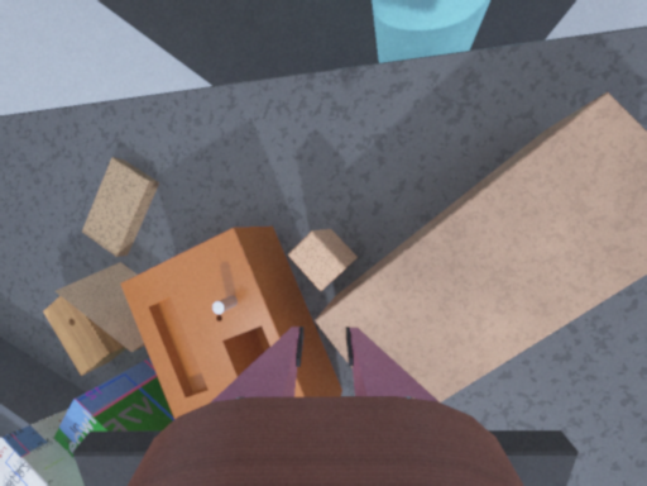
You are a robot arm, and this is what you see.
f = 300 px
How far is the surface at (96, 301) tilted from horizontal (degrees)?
69

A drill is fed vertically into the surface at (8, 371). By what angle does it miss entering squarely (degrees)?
90

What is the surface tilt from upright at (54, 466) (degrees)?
16

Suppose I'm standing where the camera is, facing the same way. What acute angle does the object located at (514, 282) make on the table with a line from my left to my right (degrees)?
40

